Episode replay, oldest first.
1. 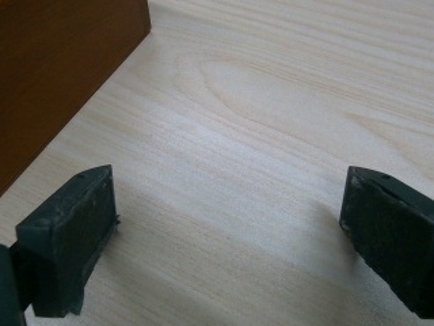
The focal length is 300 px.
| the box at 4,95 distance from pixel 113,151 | 40 mm |
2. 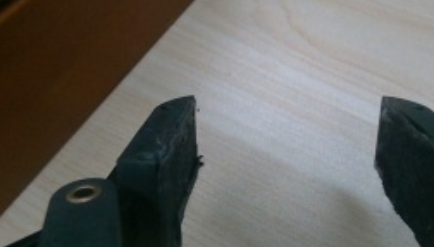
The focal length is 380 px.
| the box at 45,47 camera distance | 110 mm |
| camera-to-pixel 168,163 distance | 75 mm |
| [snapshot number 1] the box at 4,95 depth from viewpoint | 90 mm |
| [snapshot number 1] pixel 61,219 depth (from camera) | 59 mm |
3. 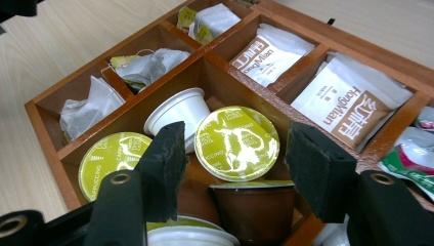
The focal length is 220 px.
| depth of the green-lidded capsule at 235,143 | 140 mm |
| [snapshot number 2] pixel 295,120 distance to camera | 131 mm |
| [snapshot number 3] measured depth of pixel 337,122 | 135 mm |
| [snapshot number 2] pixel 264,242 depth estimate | 113 mm |
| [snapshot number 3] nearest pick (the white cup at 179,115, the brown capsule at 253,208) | the brown capsule |
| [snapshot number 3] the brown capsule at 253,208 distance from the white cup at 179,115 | 75 mm |
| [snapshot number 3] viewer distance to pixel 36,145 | 212 mm |
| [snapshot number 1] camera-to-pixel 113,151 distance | 115 mm |
